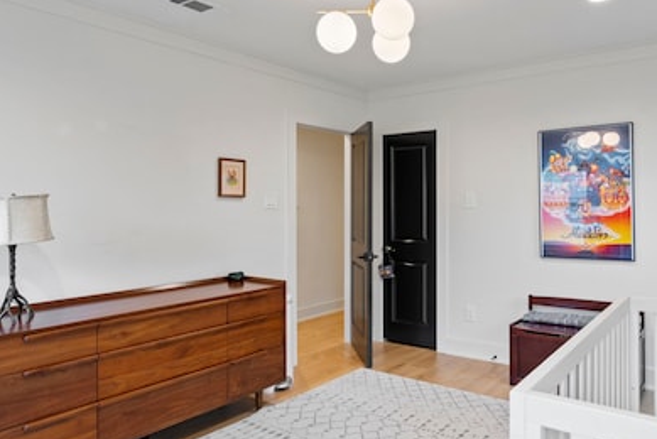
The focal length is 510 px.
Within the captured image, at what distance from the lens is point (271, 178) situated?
4.02 metres

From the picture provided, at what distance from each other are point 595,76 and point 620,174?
2.47 feet

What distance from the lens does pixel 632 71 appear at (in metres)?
3.43

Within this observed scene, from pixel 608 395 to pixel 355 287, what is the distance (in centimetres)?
275

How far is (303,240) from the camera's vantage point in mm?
5882

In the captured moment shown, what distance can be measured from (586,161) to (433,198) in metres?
1.36

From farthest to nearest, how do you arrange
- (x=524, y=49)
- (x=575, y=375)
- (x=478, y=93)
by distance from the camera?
(x=478, y=93)
(x=524, y=49)
(x=575, y=375)

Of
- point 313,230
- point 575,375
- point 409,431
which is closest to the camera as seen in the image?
point 575,375

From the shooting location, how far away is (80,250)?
2.98m

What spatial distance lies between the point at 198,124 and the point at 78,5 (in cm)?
95

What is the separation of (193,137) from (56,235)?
1.04 m

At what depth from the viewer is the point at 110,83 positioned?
3092mm

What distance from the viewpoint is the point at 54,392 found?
241 centimetres

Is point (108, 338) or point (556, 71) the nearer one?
point (108, 338)

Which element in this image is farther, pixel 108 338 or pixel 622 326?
pixel 108 338

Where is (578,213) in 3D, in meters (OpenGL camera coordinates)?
(1.87, 0.05, -3.68)

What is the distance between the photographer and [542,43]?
11.1ft

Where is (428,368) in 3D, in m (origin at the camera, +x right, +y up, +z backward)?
(0.80, -1.17, -4.05)

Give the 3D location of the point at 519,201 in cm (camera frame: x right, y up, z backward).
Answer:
(154, 14, -400)

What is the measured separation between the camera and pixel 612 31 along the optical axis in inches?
122

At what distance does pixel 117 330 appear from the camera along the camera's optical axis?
262 centimetres

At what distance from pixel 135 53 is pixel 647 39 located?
3.32 m
